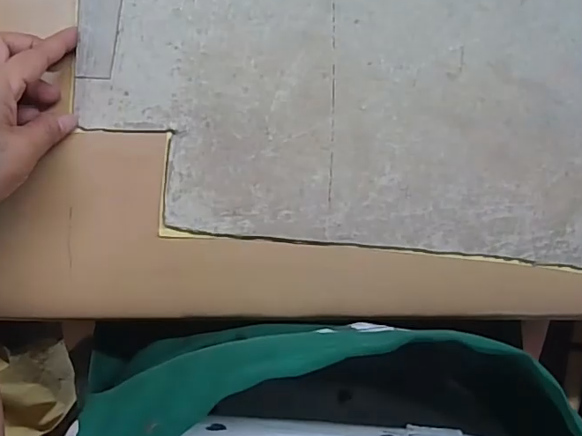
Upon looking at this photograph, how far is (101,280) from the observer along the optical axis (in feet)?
1.024

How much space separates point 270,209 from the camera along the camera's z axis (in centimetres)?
31.5

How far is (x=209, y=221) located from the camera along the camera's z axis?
31.2cm

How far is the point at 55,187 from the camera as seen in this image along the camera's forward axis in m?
0.307

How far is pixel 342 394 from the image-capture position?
247 mm

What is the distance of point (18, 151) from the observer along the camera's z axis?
254 millimetres
